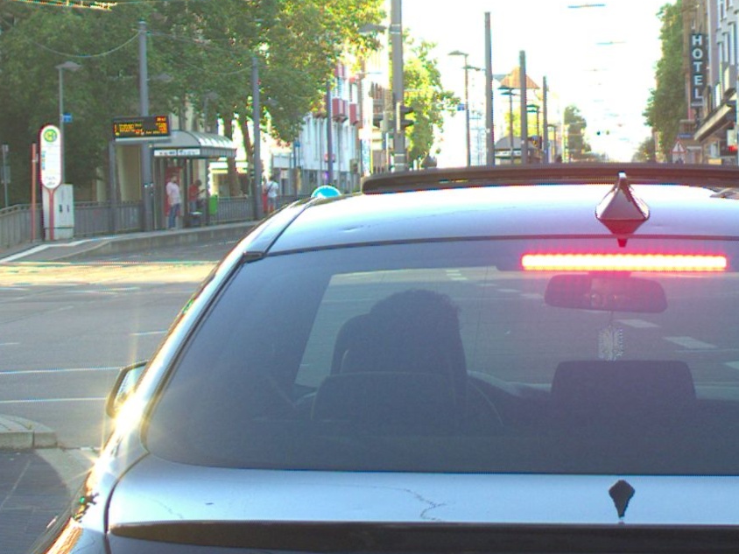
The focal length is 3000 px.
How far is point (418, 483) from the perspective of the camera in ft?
13.0

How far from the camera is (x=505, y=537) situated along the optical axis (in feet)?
11.7

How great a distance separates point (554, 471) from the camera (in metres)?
4.03

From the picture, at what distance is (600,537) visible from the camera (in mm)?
3596

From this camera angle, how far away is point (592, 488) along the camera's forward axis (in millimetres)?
3452

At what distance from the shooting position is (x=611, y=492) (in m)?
3.82

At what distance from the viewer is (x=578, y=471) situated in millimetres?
4026

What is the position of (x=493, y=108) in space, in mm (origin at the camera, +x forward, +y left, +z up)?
(76150, -3147, 4242)

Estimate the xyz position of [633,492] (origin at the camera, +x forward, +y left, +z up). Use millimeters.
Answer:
(3855, -340, -276)

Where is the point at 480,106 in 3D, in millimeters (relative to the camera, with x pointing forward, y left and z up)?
(75982, -2815, 4309)

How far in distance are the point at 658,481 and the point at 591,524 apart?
0.38 m

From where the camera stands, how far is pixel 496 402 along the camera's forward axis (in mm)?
3438

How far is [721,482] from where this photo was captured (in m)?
3.96
